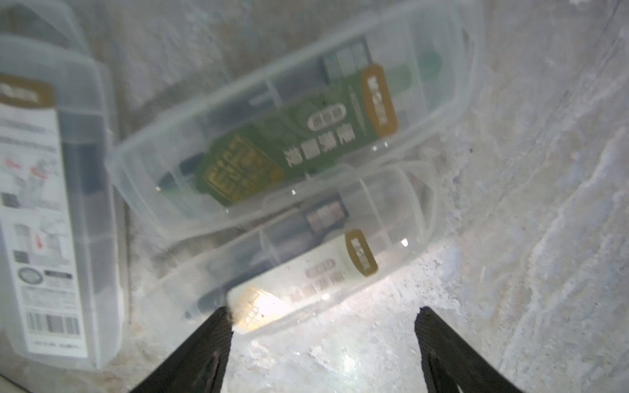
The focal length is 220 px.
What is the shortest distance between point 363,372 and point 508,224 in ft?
0.363

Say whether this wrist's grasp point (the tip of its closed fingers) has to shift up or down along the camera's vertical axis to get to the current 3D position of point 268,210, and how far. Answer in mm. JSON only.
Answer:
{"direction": "up", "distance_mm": 44}

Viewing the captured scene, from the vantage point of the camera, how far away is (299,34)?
83 mm

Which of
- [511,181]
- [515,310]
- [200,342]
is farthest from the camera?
[515,310]

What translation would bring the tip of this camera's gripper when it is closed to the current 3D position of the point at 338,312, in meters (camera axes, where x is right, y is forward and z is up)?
(0.010, 0.024, -0.009)

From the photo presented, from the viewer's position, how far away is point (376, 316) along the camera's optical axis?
0.396ft

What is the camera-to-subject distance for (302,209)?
3.86 inches

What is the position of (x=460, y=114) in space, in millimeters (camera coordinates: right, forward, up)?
(60, 93, 31)

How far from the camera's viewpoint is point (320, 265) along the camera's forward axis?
0.093 metres

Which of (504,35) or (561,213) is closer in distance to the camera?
(504,35)

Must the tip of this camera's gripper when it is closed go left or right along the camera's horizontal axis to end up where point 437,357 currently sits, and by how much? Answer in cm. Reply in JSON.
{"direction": "right", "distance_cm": 4.3}

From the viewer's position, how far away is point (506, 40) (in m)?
0.086

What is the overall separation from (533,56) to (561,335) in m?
0.148

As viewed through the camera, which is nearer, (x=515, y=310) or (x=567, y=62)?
(x=567, y=62)

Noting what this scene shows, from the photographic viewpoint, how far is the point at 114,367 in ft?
0.413

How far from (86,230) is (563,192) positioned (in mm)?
209

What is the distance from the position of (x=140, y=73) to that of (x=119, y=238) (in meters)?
0.066

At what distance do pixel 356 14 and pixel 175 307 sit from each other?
15.0 centimetres

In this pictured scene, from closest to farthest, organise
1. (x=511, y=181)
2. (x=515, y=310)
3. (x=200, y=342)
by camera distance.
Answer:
(x=200, y=342) < (x=511, y=181) < (x=515, y=310)

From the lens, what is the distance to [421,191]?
0.333 feet

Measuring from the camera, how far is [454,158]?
9.8cm

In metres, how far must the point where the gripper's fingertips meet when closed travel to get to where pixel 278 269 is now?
0.028

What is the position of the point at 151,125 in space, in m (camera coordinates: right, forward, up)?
(-0.069, 0.091, 0.027)

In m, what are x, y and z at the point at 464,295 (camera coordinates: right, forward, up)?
(0.079, 0.119, -0.051)

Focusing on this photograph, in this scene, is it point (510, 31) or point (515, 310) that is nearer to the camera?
point (510, 31)

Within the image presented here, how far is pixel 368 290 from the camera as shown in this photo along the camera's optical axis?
4.56 inches
